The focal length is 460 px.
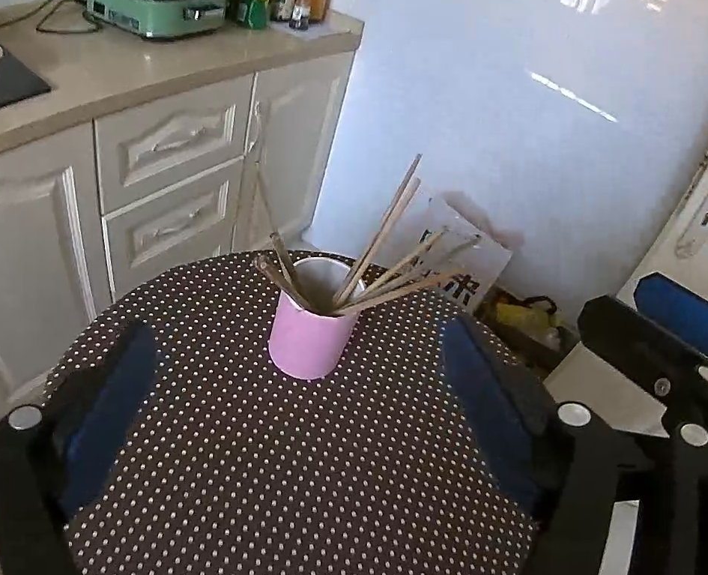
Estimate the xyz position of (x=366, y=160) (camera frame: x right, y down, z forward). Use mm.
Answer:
(42, -385, 1371)

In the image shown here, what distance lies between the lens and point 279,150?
3.896 feet

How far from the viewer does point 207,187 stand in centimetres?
102.0

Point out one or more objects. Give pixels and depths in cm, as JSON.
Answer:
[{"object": "chopsticks", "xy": [386, 225], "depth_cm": 44.8}, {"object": "pink cup", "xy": [310, 331], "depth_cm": 43.0}, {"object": "dotted table", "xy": [297, 526], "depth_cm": 37.5}]

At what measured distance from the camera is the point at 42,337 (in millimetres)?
825

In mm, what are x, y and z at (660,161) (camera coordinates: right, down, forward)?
(750, -259, 909)

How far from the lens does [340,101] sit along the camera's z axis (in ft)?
4.265

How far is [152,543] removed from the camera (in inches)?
12.80

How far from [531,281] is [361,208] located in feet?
1.924

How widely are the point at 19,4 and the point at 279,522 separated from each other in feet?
4.018

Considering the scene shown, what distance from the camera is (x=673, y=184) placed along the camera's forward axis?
918 mm

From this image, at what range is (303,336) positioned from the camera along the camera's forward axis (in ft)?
1.436

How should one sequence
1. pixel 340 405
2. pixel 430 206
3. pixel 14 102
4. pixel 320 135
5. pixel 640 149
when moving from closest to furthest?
pixel 340 405 < pixel 14 102 < pixel 640 149 < pixel 430 206 < pixel 320 135

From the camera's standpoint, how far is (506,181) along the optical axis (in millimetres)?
1165

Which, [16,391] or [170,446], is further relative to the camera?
[16,391]

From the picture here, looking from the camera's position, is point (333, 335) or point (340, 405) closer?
point (333, 335)

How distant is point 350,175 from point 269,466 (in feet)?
3.796

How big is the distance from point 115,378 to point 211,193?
3.382ft
